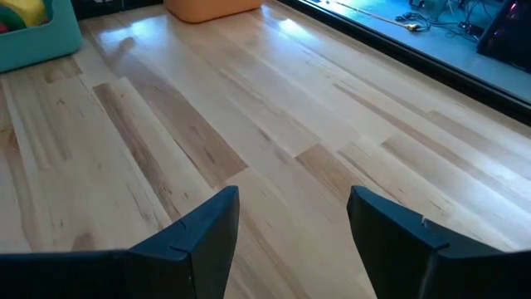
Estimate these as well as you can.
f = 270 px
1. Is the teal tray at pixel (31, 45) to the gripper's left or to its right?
left
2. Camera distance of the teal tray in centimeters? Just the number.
35.5
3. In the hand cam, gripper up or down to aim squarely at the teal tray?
up
